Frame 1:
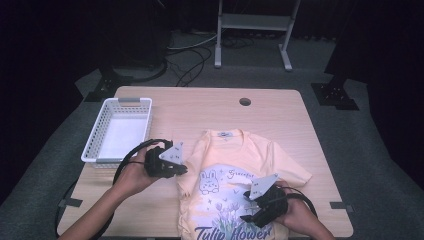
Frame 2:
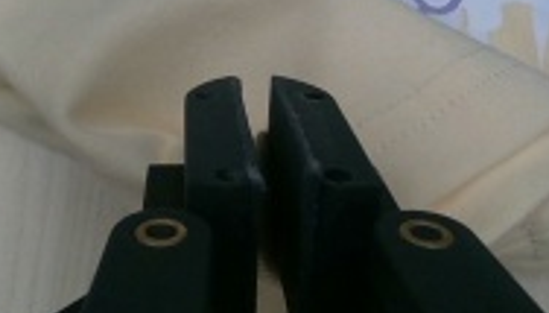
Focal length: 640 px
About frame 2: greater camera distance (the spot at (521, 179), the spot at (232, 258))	the spot at (521, 179)
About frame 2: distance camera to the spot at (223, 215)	3.2 inches
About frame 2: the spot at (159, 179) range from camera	3.7 inches
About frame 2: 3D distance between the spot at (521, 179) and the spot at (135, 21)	3.5 inches
